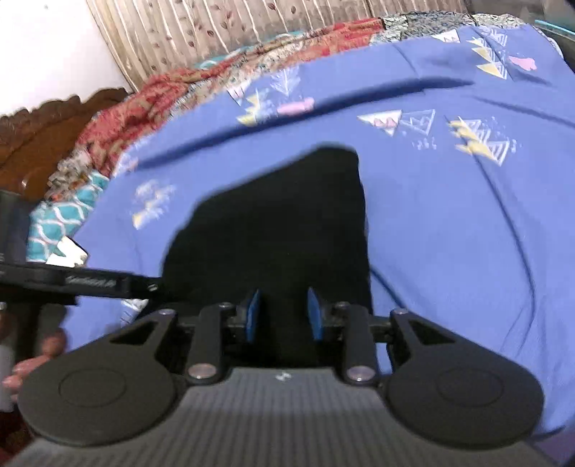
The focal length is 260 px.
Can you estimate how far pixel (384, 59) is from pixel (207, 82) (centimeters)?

~62.3 centimeters

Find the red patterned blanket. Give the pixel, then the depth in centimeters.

(151, 101), 92.4 centimeters

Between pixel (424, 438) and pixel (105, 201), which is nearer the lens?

Pixel (424, 438)

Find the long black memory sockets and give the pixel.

I can't tell, because I don't see any long black memory sockets.

